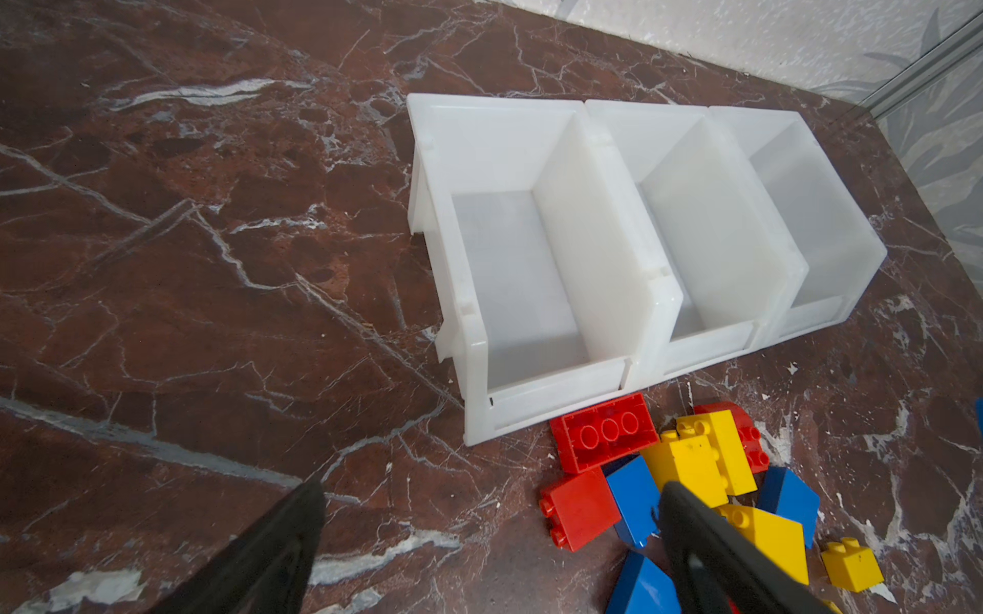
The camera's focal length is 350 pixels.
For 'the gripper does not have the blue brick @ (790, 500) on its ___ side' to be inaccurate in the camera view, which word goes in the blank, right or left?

Right

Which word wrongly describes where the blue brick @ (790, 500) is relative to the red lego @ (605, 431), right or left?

Left

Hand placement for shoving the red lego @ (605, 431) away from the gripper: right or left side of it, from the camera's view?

Left

